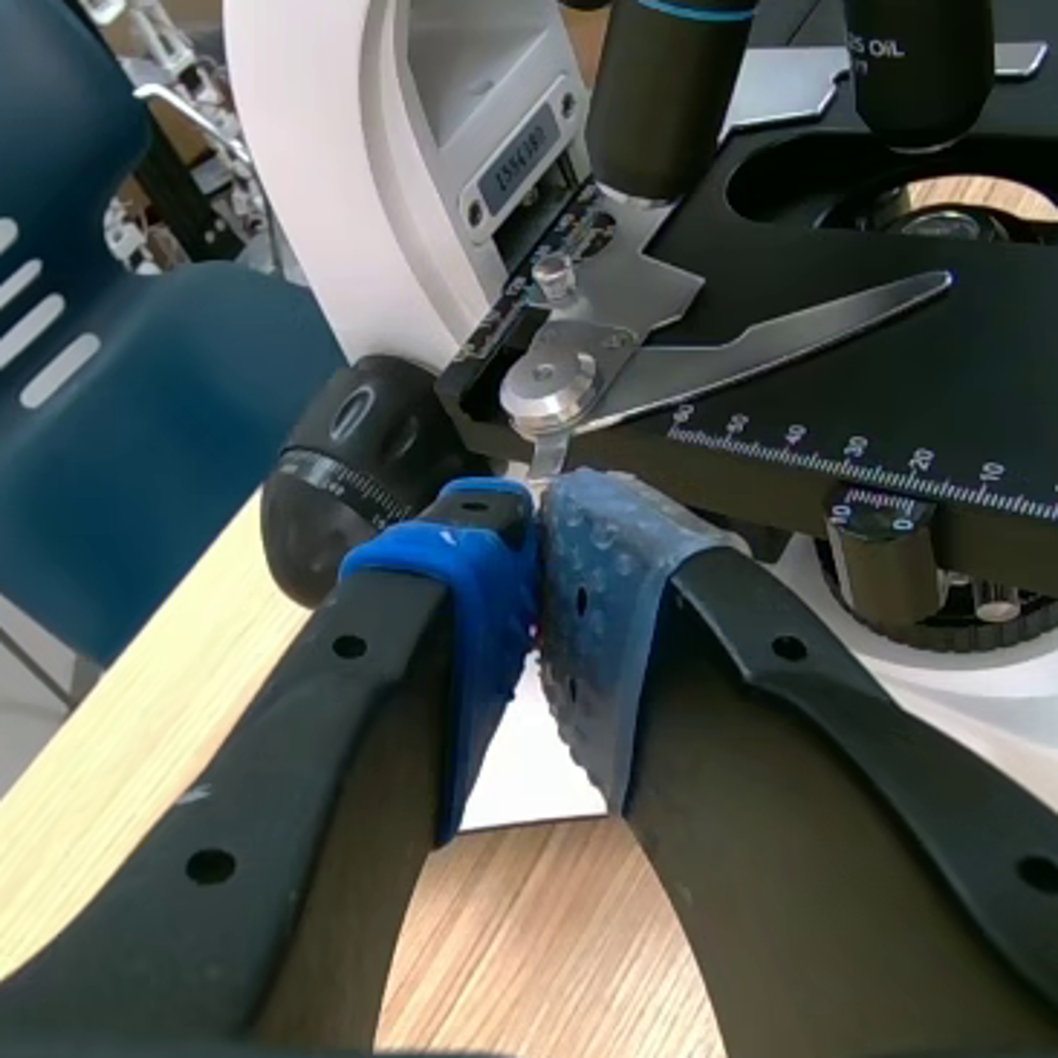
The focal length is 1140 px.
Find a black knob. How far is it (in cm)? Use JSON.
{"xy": [880, 533], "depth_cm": 16.2}
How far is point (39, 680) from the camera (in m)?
1.342
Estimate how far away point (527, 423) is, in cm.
19.7
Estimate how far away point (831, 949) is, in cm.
8.2
